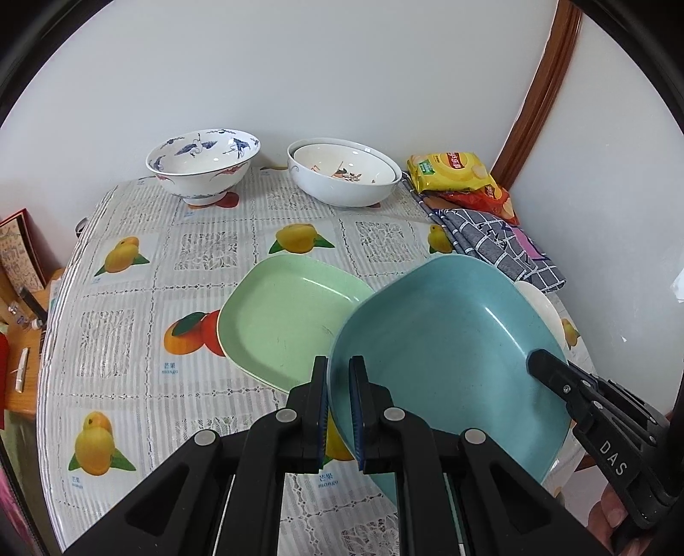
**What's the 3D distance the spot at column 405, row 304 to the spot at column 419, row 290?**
0.012 meters.

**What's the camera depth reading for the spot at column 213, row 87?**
0.305 meters.

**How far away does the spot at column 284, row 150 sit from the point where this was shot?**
0.452 meters.

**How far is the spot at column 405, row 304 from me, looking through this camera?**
0.149 meters.

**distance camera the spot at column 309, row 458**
0.064 meters.

